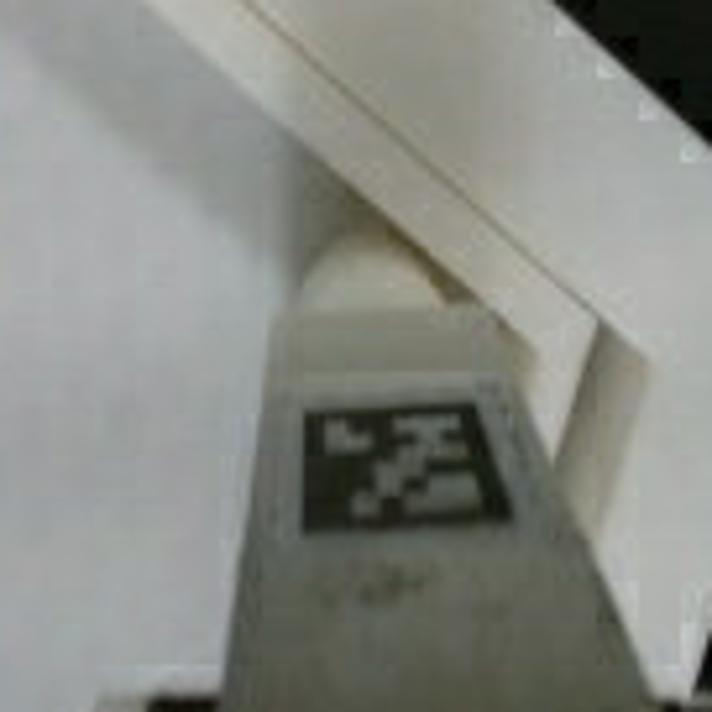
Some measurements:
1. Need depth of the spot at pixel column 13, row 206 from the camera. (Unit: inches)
5.8
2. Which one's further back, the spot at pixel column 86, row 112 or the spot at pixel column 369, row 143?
spot at pixel column 86, row 112
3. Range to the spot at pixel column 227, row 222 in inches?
5.9
